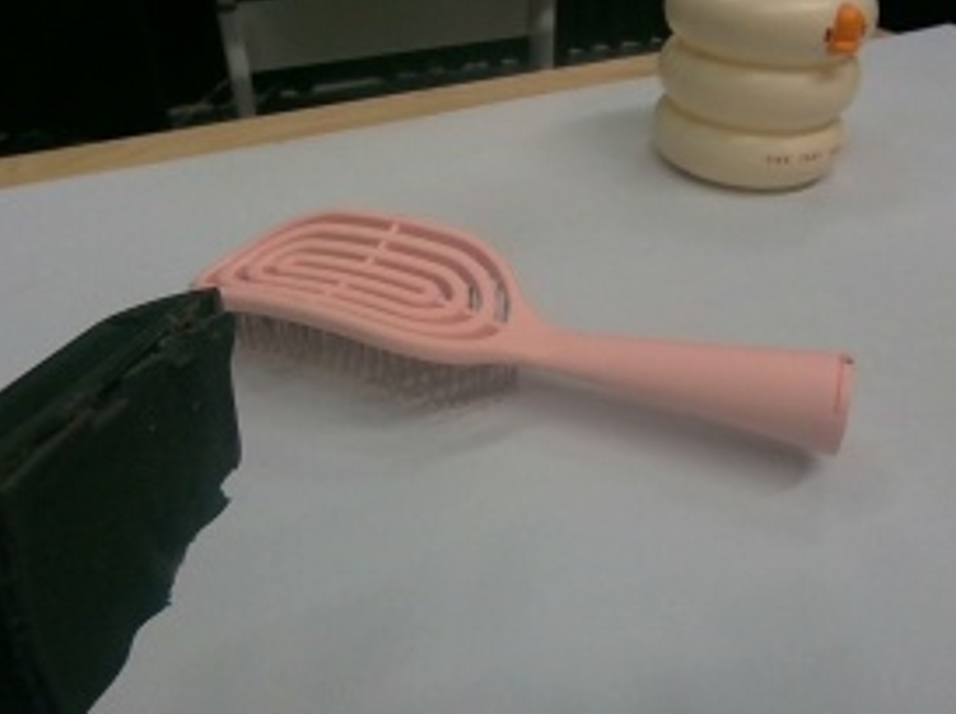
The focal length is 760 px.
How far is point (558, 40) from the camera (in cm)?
233.9
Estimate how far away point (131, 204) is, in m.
0.370
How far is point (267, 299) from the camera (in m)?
0.244
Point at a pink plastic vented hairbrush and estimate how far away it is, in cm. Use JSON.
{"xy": [372, 288], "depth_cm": 25.4}
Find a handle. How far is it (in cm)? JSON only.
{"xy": [768, 390], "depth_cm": 22.1}
